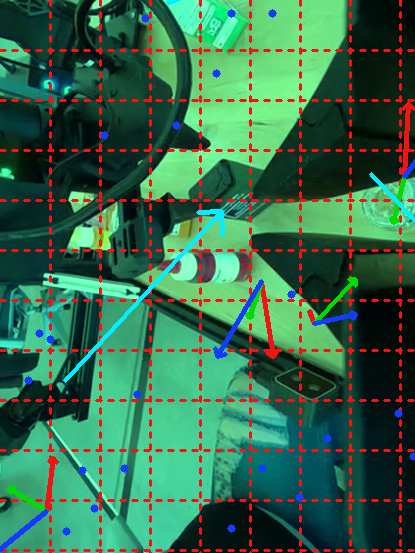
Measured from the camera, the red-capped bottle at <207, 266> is 38.0 cm away.
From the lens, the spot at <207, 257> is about 38.2 cm away.
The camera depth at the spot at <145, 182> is 57.4 cm.
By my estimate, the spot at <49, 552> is 298.3 cm from the camera.
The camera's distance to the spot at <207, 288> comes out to 47.9 cm.
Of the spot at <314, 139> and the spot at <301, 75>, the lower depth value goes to the spot at <314, 139>.
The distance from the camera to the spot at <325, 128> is 6.3 cm.
